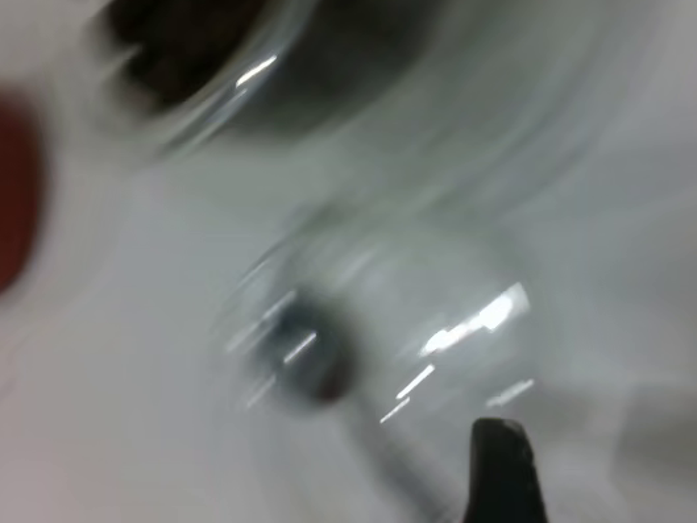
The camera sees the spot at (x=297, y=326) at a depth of 22.1 cm.
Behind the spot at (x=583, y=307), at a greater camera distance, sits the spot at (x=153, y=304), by 10.7 cm.
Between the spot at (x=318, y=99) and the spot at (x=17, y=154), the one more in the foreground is the spot at (x=318, y=99).
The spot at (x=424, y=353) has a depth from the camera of 19.1 cm.
